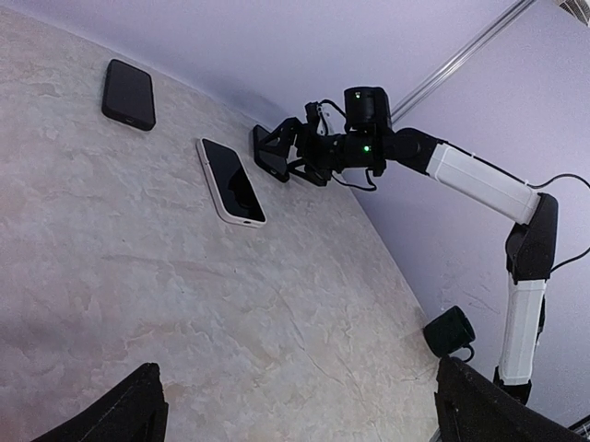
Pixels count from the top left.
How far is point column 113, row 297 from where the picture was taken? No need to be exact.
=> About 22 centimeters
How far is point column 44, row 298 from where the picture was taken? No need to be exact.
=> About 17 centimeters
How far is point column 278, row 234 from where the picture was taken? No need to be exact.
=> About 46 centimeters
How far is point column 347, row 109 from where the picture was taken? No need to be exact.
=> About 48 centimeters
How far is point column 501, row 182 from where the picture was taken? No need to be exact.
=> About 40 centimeters
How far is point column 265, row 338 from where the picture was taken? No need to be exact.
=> About 31 centimeters
